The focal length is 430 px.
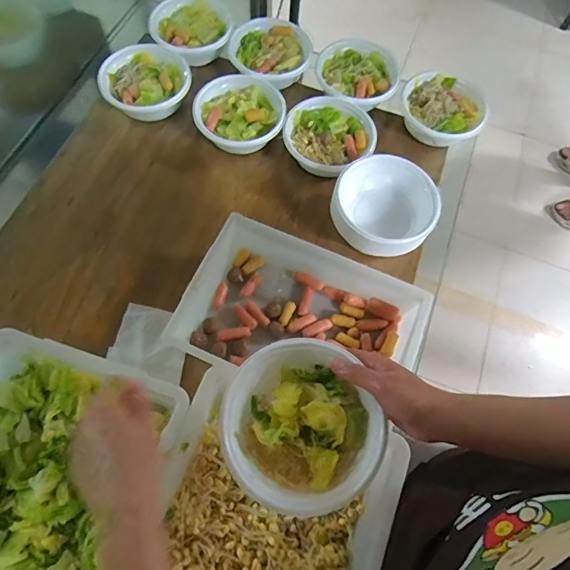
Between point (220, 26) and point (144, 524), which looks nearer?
point (144, 524)

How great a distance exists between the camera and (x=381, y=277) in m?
0.68

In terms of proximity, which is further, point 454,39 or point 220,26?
point 454,39

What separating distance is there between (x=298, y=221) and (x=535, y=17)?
2.01 metres

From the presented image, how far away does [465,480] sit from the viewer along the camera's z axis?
1.536 feet

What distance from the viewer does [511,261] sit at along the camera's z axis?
1.75 m

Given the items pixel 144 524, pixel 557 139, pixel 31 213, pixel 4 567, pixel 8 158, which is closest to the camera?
pixel 144 524

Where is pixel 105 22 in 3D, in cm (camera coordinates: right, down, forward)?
(-42.6, -62.2, 101.3)

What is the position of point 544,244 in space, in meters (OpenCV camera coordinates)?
(1.069, -0.165, 1.780)

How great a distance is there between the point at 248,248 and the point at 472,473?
0.46 meters

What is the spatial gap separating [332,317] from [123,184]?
469 mm

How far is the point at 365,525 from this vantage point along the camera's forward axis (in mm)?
571

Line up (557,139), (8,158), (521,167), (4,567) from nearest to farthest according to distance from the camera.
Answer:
(4,567)
(8,158)
(521,167)
(557,139)

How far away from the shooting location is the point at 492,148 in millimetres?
1882

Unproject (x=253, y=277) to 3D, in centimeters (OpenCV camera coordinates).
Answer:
(-5.3, -1.2, 71.1)

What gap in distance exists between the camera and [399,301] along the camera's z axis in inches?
27.14

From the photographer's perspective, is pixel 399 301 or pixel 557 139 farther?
pixel 557 139

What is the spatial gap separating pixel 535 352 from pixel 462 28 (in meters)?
1.52

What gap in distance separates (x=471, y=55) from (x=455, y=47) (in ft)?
0.29

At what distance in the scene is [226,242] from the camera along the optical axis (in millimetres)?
684

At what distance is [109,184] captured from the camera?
2.699 ft

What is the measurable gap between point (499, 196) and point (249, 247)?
1.44m

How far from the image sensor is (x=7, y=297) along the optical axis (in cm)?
71.7
